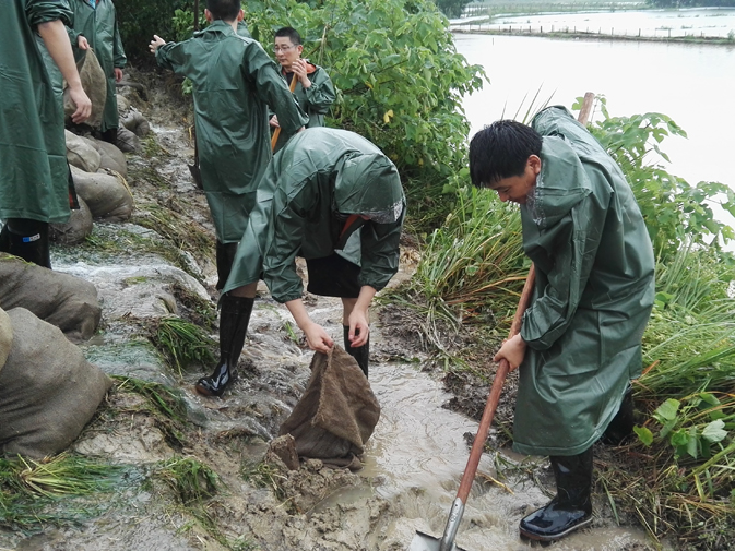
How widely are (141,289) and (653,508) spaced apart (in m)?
2.64

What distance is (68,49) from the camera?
3083 millimetres

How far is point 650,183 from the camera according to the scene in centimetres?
452

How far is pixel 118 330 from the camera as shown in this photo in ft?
11.3

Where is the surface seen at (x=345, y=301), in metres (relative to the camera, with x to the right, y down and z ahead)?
(-0.10, 0.11, 3.35)

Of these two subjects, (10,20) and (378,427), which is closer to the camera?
(10,20)

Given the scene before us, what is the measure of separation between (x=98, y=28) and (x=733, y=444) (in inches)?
223

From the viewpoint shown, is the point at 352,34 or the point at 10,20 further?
the point at 352,34

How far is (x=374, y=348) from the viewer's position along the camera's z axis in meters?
4.50

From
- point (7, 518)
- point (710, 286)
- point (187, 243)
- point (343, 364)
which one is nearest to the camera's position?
point (7, 518)

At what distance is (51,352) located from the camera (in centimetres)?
253

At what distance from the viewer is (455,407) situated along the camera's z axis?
3832mm

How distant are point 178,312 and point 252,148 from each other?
0.94 metres

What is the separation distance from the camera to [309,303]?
202 inches

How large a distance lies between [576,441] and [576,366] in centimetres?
26

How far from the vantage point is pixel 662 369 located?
3447 millimetres

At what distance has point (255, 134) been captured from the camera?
13.1 ft

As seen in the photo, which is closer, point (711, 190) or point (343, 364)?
point (343, 364)

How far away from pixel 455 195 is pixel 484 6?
2203 cm

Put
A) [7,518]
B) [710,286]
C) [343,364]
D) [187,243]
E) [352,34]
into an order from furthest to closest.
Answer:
1. [352,34]
2. [187,243]
3. [710,286]
4. [343,364]
5. [7,518]

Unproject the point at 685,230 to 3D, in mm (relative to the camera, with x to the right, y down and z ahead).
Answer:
(1999, -282, 4755)

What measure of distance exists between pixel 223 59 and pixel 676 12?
16.8 metres

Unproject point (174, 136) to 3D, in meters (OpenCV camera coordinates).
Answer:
(-2.10, -1.51, 8.32)
